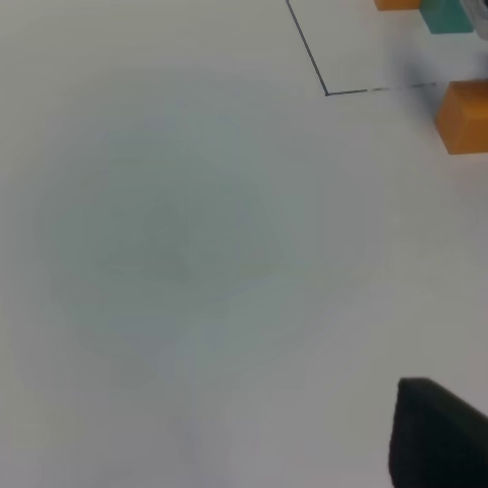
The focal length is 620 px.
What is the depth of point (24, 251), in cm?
42.9
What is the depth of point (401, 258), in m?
0.43
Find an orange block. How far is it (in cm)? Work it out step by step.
Location: (470, 112)
Edge pixels: (468, 81), (468, 153)
Size in pixels = 153 - 81 = 72 px
Real size ≈ 5.5 cm
Depth = focal length * real size / size in pixels = 620 * 5.5 / 72 = 47.4 cm
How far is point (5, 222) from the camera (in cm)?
44.4
